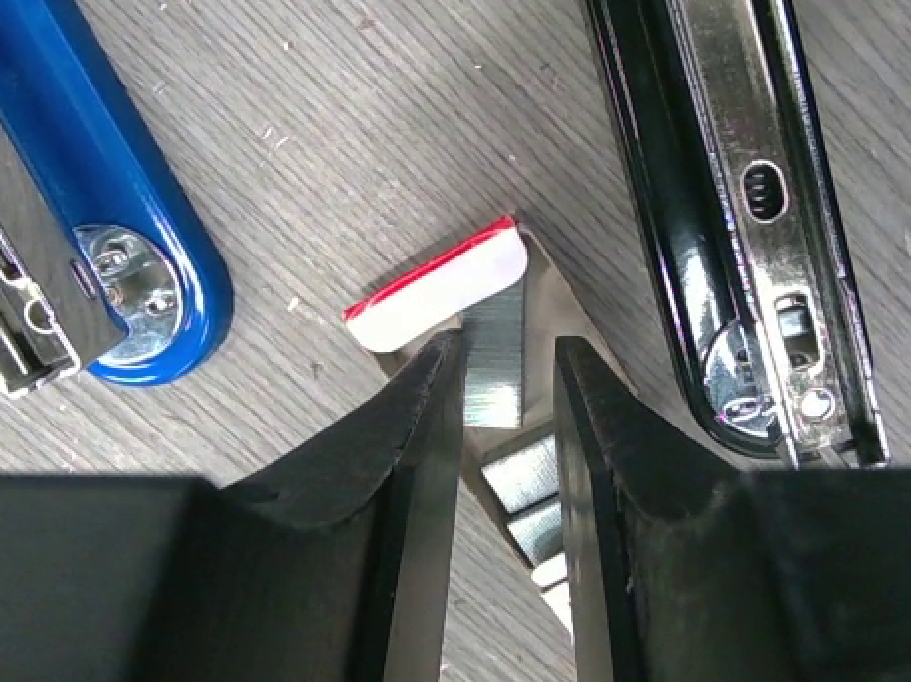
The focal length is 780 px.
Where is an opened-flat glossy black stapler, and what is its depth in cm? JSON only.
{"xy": [709, 70], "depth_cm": 11.6}
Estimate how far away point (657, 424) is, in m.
0.098
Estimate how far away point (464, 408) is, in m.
0.155
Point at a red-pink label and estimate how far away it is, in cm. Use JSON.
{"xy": [430, 285], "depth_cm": 14.5}
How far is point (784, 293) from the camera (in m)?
0.125
